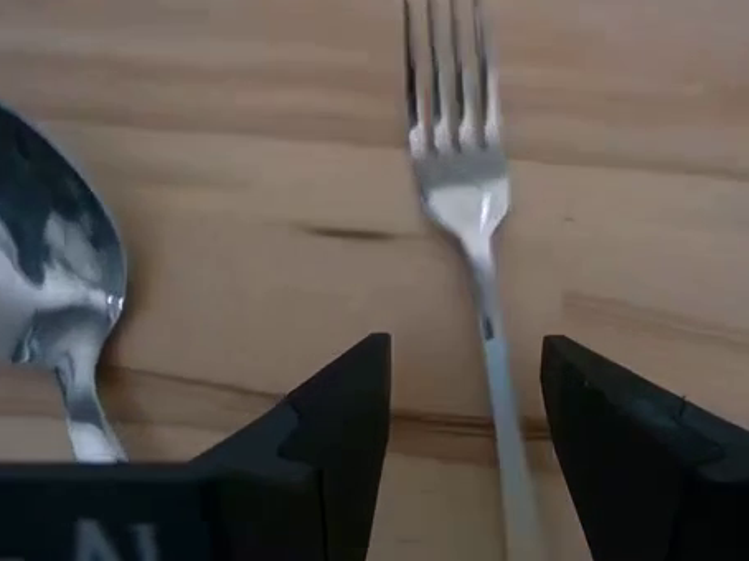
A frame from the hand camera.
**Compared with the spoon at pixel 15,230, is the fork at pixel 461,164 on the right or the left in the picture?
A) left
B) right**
B

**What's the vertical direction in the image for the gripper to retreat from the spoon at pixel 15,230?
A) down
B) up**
A

